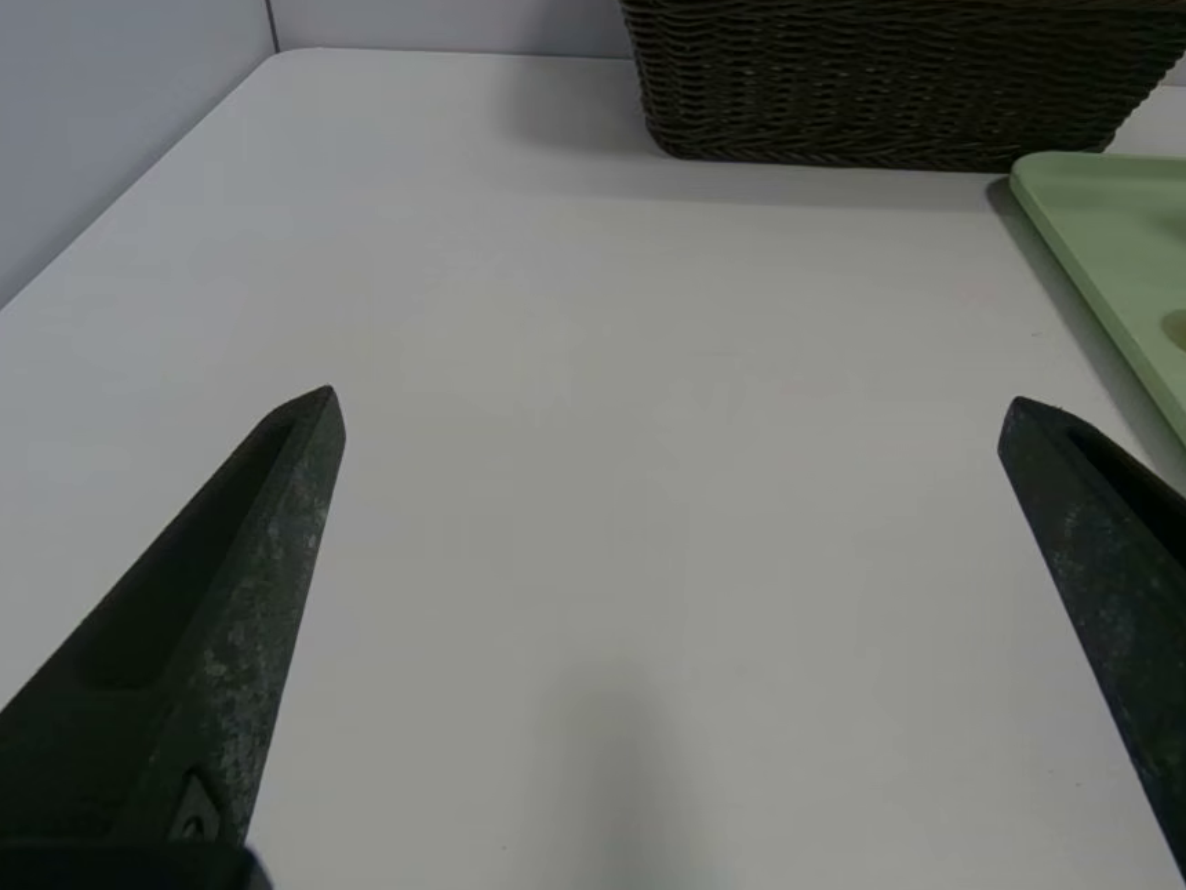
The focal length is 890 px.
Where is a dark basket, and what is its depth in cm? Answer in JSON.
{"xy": [960, 55], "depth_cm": 40.5}
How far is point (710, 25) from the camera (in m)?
0.396
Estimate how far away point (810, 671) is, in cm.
22.1
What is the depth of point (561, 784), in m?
0.197
